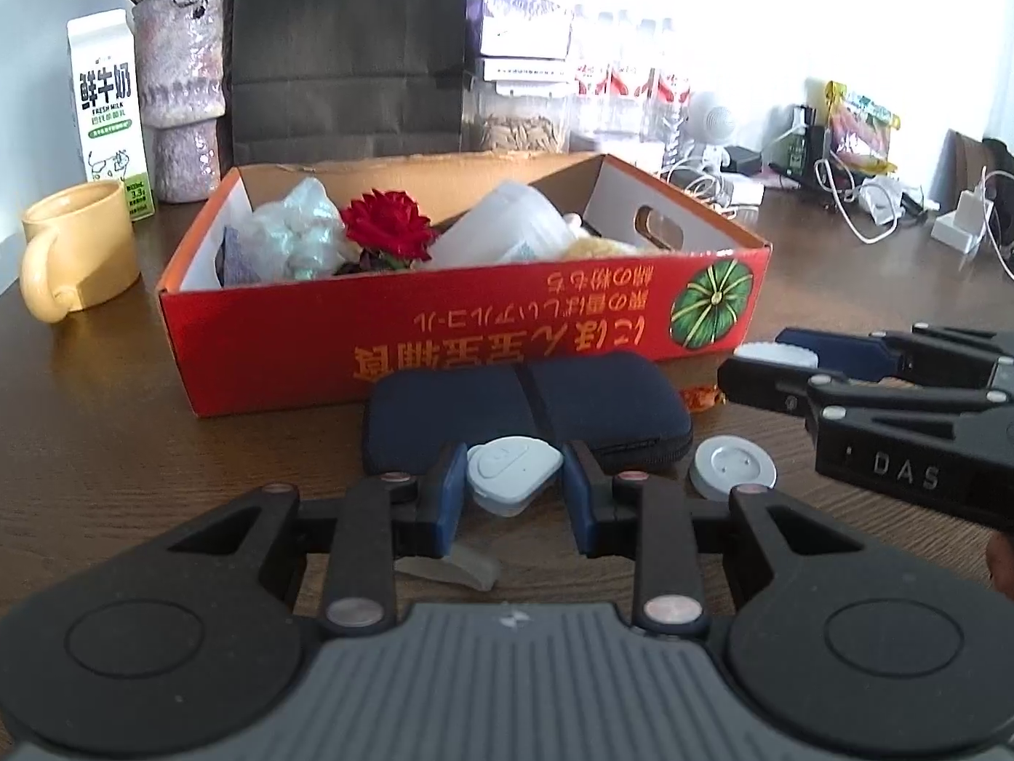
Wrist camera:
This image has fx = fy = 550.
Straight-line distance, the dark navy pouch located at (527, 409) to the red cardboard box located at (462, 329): 0.06 m.
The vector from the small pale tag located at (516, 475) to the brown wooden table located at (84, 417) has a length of 0.25 m.
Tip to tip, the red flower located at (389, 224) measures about 0.06 m.
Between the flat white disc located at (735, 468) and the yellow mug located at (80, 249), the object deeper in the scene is the yellow mug.
